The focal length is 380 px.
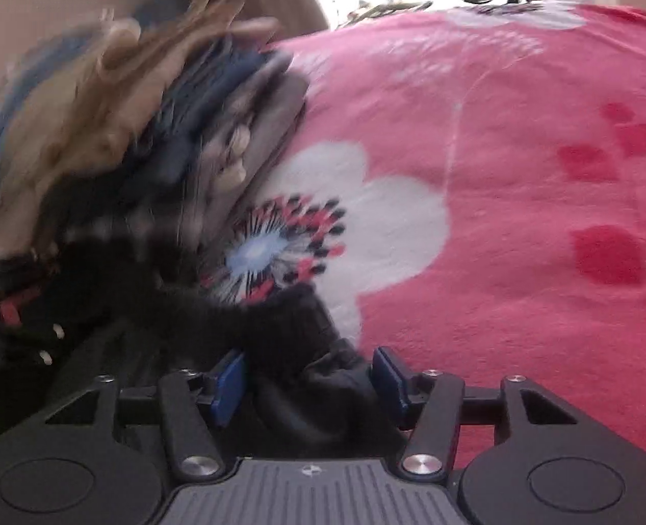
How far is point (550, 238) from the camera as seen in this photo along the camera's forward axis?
196 millimetres

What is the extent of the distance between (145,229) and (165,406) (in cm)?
23.1

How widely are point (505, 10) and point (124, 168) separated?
0.51m

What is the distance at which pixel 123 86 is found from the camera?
0.23 m

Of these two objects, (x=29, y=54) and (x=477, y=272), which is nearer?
(x=477, y=272)

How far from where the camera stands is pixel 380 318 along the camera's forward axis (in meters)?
0.20

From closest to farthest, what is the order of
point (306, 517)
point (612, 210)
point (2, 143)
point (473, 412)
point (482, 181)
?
point (306, 517) → point (473, 412) → point (612, 210) → point (482, 181) → point (2, 143)

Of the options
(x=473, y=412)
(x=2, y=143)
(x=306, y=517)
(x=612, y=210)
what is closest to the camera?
(x=306, y=517)

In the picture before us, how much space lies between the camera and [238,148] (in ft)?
0.92

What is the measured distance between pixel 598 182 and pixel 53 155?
44.7cm

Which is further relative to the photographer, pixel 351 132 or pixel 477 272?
pixel 351 132

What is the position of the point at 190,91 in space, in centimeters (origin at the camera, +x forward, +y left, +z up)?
(26.1, 9.9, 12.9)

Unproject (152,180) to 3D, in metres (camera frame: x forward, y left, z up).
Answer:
(0.267, 0.127, 0.061)

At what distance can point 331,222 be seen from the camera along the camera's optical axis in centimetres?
26.3

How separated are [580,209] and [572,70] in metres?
0.20

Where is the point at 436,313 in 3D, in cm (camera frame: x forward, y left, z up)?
(19.2, -5.8, -2.6)

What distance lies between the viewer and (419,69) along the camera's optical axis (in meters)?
0.36

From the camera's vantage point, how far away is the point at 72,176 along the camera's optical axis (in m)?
0.28

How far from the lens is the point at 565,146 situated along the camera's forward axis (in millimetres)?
237

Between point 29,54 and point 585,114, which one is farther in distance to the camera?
point 29,54

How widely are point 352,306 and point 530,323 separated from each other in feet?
0.32

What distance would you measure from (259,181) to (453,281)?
17.9cm

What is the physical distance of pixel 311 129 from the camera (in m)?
0.35
